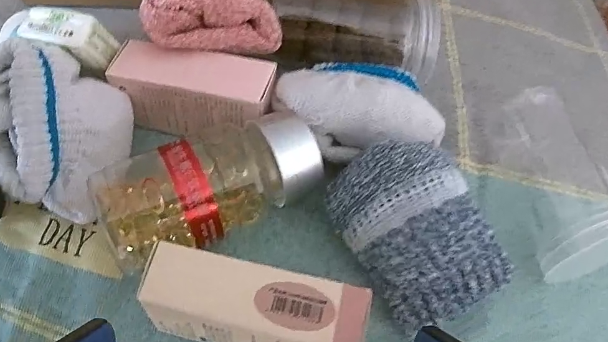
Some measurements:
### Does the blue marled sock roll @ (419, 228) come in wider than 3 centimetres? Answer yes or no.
Yes

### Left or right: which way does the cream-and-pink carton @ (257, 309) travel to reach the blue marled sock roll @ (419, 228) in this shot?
right

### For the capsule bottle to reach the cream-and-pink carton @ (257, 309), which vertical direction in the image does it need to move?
down

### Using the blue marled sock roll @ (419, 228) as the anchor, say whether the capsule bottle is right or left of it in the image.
left

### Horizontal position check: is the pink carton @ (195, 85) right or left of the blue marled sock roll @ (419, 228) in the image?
left

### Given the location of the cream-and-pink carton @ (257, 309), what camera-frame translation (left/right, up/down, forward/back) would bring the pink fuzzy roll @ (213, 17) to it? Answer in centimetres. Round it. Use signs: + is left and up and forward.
[-2, -12, -5]

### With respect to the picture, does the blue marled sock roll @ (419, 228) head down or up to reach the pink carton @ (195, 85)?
up

